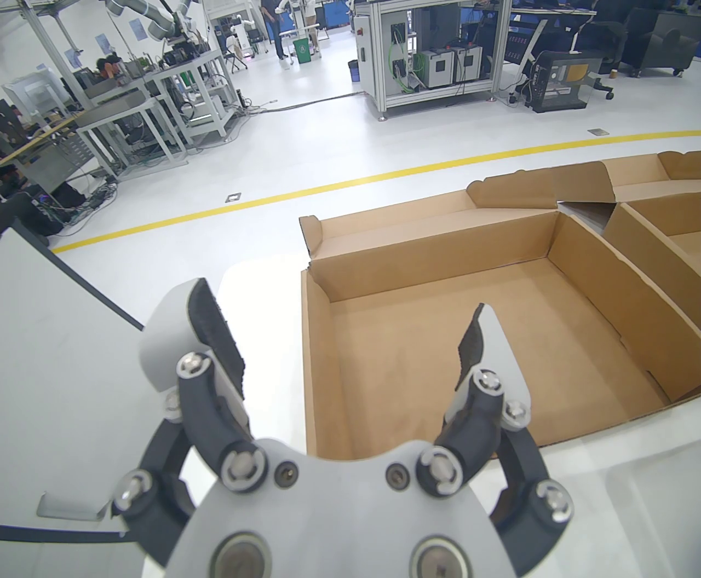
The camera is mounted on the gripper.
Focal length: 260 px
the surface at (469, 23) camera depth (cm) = 265
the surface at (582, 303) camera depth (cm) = 28
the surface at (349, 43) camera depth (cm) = 488
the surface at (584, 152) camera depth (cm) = 178
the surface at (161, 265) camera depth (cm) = 176
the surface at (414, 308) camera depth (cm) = 32
